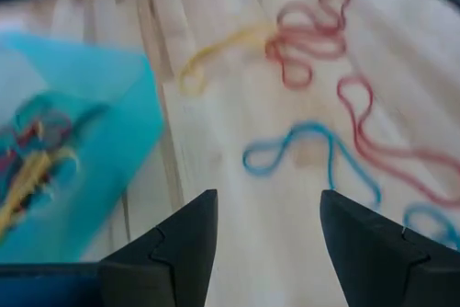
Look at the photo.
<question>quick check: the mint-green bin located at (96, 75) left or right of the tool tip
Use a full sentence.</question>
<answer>The lateral correction needed for the mint-green bin is to the left.</answer>
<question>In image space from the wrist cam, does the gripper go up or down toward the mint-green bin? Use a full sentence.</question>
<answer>To point straight at the mint-green bin, the robot's hand shifts in its camera picture up.</answer>
